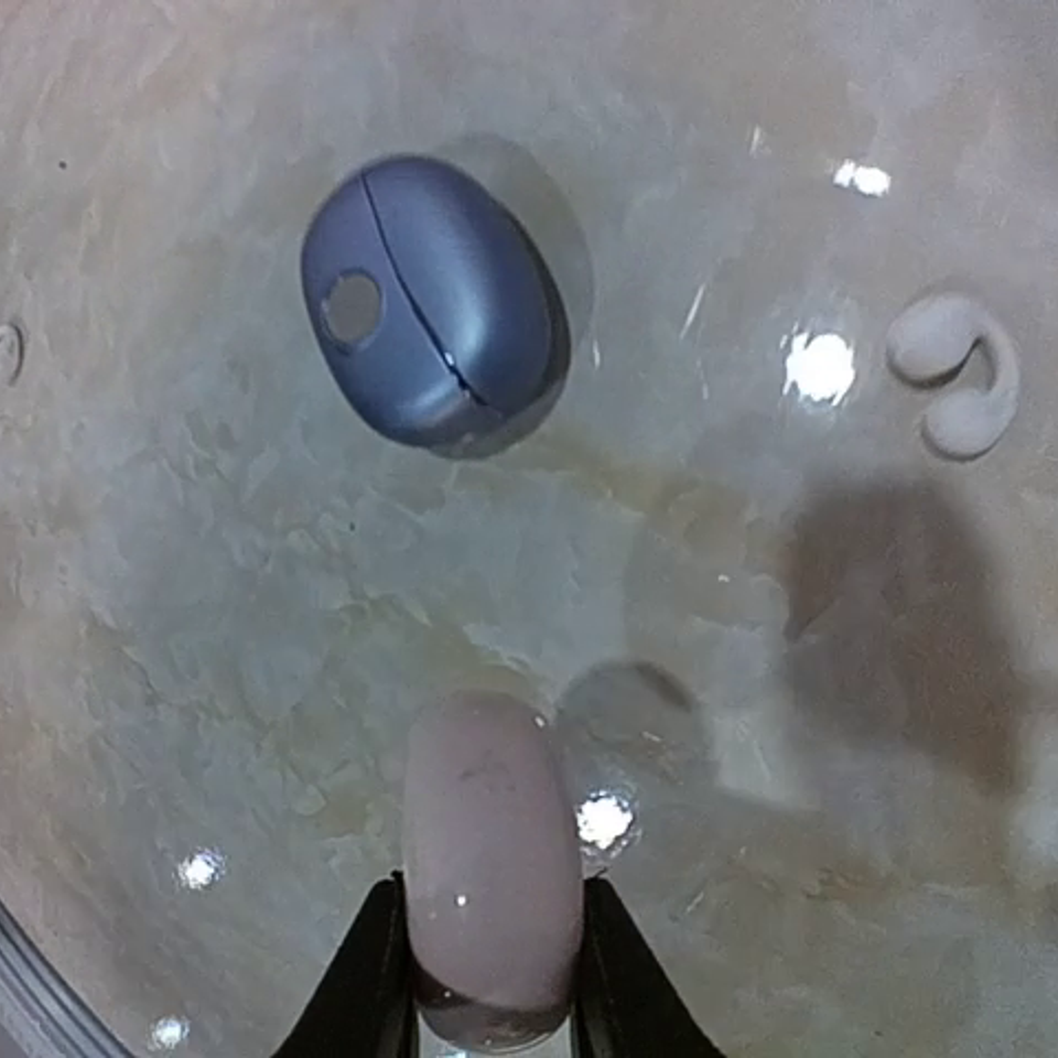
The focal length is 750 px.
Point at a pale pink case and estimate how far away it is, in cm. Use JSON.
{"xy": [481, 860], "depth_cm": 7.6}
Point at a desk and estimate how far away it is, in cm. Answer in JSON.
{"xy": [217, 662], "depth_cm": 20.5}
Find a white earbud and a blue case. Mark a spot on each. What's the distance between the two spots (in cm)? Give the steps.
White earbud: pixel (929, 338), depth: about 11.1 cm
Blue case: pixel (430, 303), depth: about 13.4 cm
Gap in the image plane: about 8.6 cm
Depth gap = 13.4 - 11.1 = 2.3 cm
Straight-line distance = sqrt(gap in the image plane^2 + depth gap^2) = sqrt(8.6^2 + 2.3^2) = 8.9 cm
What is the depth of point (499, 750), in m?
0.084
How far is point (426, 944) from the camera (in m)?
0.074
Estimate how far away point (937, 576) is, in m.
0.120
